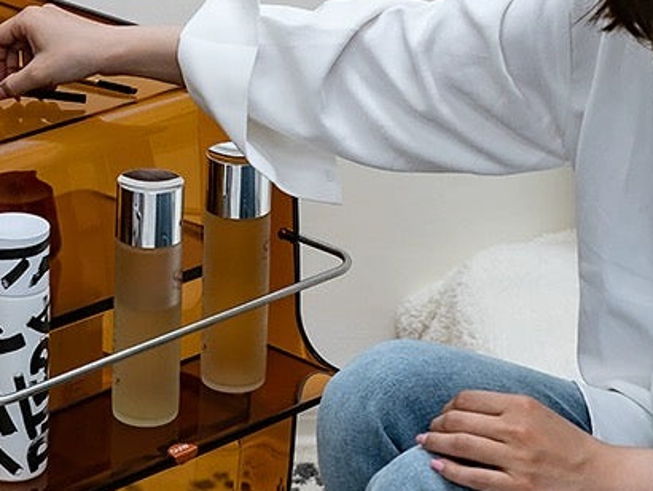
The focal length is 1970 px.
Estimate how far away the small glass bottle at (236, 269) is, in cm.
141.9
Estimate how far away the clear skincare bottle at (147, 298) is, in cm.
136.7
